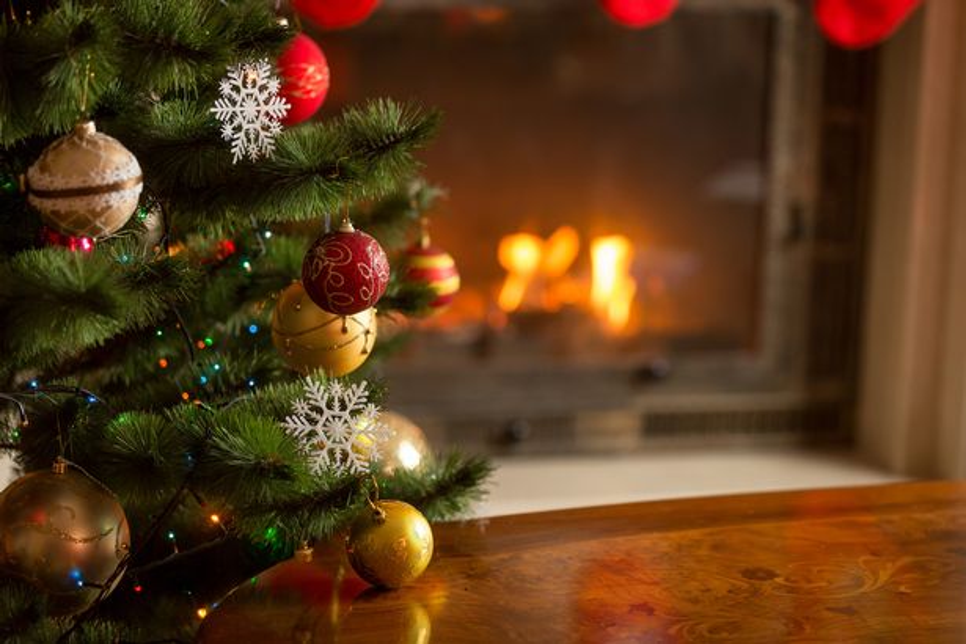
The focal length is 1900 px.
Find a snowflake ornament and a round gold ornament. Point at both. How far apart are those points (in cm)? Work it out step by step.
Snowflake ornament: pixel (338, 426), depth ≈ 138.6 cm
Round gold ornament: pixel (85, 182), depth ≈ 127.1 cm
Difference in the image plane ≈ 23.3 cm
Depth difference = 138.6 − 127.1 = 11.5 cm
Distance = √(difference in the image plane² + depth difference²) = √(23.3² + 11.5²) = 26.0 cm
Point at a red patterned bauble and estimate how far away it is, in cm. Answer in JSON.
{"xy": [346, 270], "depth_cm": 139.0}
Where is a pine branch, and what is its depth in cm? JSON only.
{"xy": [280, 176], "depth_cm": 135.8}
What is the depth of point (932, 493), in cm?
161.2
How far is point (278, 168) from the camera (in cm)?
135.7
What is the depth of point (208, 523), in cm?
157.9
